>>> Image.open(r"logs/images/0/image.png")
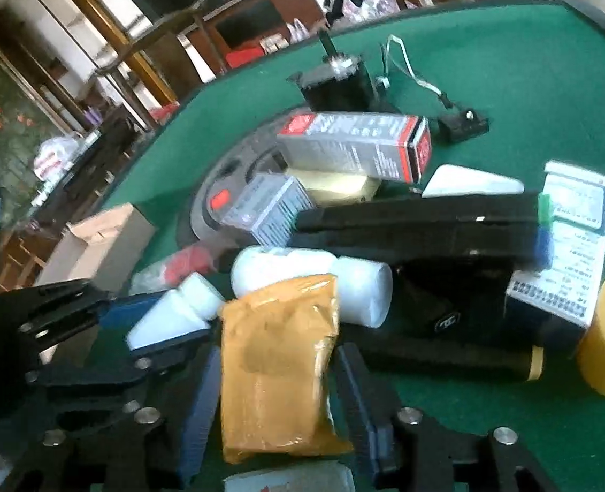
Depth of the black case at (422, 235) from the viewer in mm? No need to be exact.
Approx. 126 mm
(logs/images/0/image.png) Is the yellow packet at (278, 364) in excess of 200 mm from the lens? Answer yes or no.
No
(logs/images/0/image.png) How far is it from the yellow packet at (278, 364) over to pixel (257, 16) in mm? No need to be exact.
Approx. 2382 mm
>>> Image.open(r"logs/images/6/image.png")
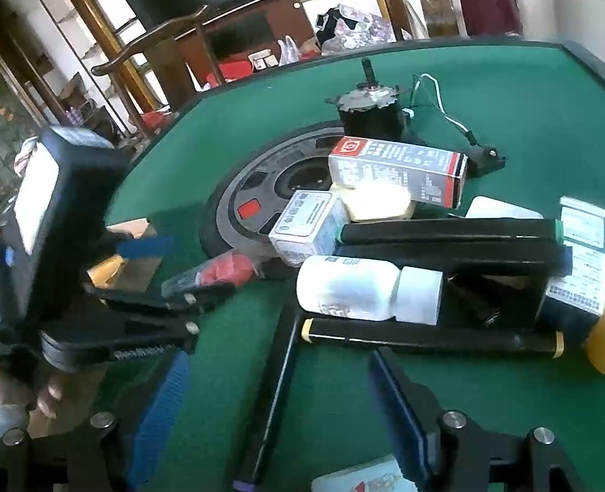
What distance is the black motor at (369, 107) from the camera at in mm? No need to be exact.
Approx. 255 mm
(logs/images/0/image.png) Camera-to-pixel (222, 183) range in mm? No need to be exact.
Approx. 313 mm
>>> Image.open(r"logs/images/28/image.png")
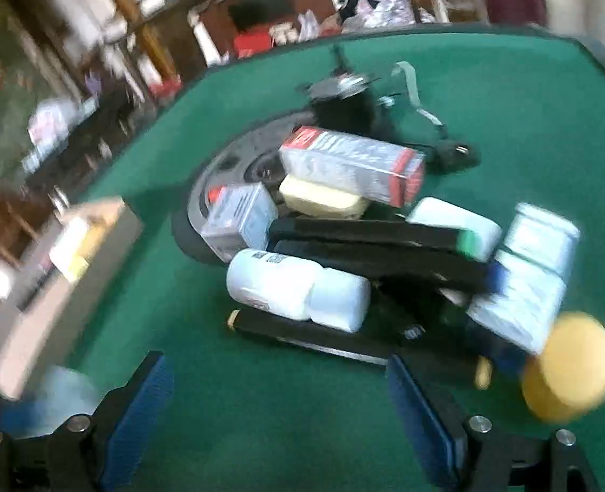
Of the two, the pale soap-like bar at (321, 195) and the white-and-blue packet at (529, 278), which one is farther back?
The pale soap-like bar
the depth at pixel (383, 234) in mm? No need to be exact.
Approx. 174 mm
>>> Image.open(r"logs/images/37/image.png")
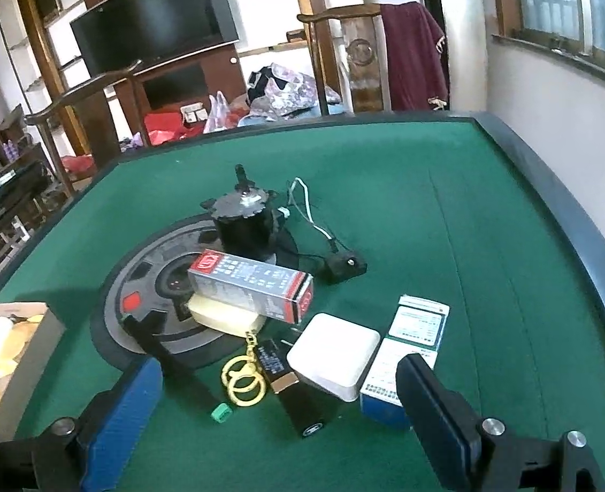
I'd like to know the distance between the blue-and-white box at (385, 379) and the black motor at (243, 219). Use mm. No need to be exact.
Approx. 182 mm
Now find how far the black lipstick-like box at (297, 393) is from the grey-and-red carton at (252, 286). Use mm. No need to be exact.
Approx. 80 mm
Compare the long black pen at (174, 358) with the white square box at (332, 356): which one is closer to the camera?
The white square box
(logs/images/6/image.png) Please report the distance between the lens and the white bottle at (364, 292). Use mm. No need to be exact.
Approx. 172 mm
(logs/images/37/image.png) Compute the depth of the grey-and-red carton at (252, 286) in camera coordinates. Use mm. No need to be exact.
Approx. 227 mm
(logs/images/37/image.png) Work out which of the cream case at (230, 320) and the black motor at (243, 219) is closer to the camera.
The cream case
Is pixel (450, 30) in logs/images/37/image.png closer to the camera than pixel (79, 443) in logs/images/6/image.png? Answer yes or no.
No
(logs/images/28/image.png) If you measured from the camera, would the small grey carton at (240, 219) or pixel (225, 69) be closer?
The small grey carton at (240, 219)
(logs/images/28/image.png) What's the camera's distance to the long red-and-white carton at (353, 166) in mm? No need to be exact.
Approx. 208 mm
